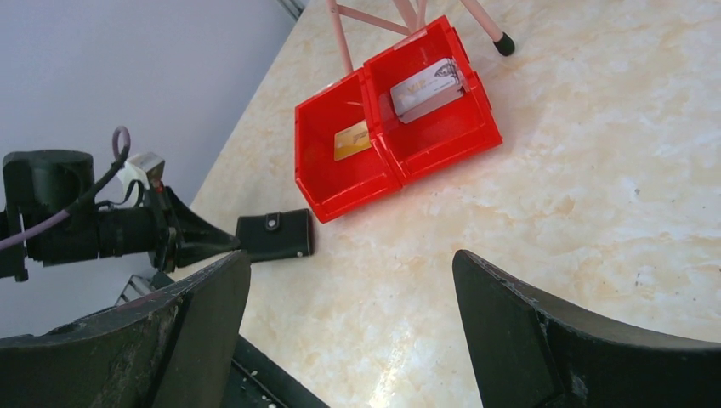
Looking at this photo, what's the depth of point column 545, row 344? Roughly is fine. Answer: 8 cm
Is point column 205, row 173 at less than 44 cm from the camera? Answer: no
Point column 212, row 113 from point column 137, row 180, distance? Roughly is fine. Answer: 40 cm
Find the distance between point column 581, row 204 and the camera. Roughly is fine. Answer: 34 cm
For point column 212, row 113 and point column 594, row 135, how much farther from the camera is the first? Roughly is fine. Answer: 46 cm
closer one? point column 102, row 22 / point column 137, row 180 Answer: point column 137, row 180
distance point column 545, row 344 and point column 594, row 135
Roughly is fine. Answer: 36 cm
